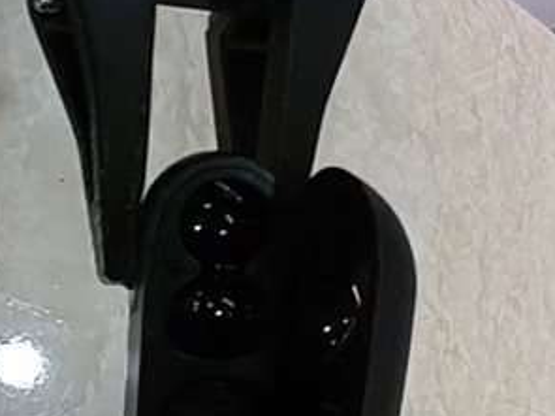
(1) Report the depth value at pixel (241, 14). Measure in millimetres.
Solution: around 143 mm
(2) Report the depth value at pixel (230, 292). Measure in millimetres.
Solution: around 99 mm
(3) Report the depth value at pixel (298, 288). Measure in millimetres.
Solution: around 102 mm
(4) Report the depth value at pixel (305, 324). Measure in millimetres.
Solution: around 101 mm
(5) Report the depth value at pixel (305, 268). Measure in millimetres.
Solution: around 101 mm
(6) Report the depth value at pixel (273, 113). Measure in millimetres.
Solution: around 112 mm
